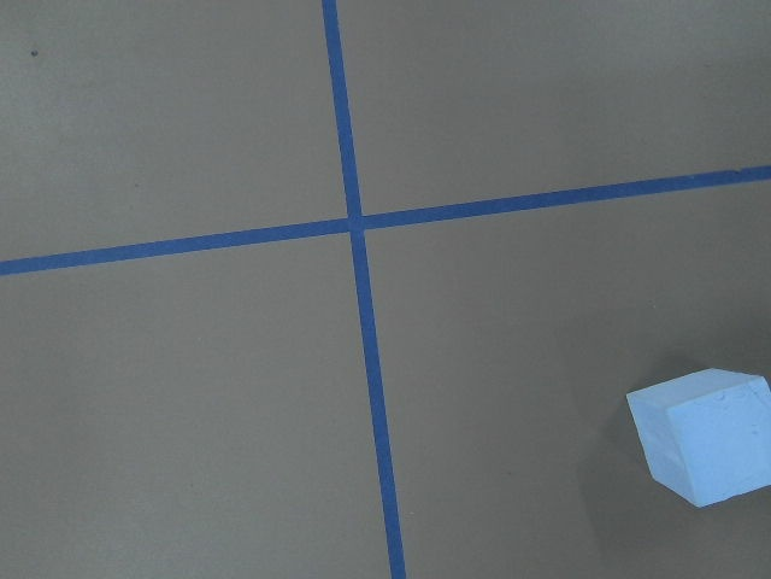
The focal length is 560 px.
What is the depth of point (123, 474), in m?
0.385
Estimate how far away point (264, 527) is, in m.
0.382
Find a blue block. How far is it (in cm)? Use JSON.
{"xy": [702, 422], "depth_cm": 31.7}
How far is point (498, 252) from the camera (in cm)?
38.6
